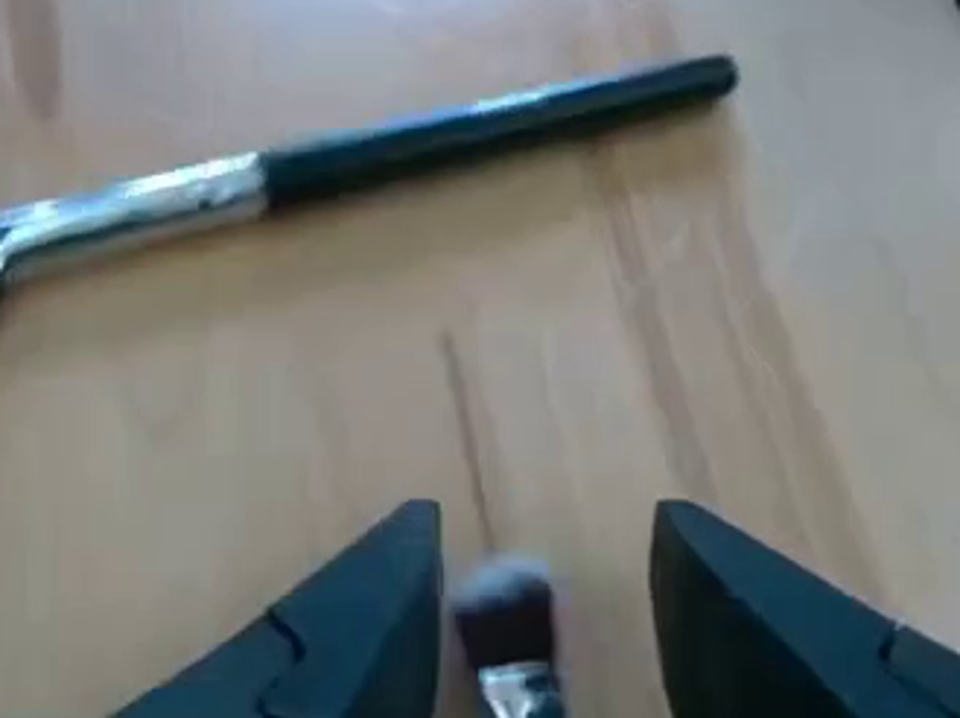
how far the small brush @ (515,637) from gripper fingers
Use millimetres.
11 millimetres

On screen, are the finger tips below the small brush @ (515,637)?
No

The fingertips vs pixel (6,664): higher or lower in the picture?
Higher

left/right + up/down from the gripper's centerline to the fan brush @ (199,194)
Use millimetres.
Left 41 millimetres, up 37 millimetres

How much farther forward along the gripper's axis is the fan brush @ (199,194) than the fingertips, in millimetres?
24 millimetres

